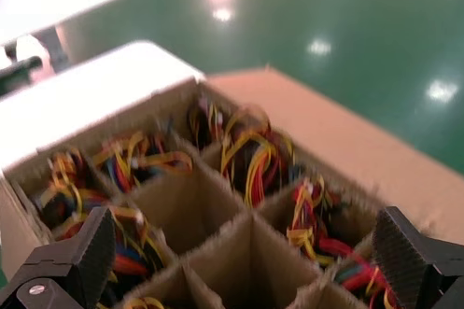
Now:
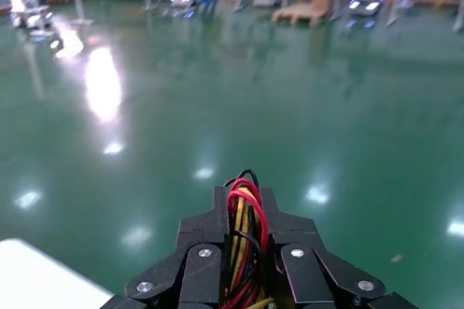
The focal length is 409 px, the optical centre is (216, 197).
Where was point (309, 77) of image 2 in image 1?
out of view
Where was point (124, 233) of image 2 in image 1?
hidden
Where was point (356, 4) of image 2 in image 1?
out of view
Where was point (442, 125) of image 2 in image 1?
out of view
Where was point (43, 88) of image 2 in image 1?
out of view
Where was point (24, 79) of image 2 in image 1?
out of view
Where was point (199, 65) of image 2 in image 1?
out of view
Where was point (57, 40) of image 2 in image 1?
out of view
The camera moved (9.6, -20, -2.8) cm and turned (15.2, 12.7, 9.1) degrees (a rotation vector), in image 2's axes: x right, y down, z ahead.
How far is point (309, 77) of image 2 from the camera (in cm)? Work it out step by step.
In image 1: out of view, so can't triangulate
Depth by eye ≈ 410.6 cm
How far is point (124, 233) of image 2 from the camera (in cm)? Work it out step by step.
In image 1: hidden, so can't triangulate
Depth by eye ≈ 216.4 cm
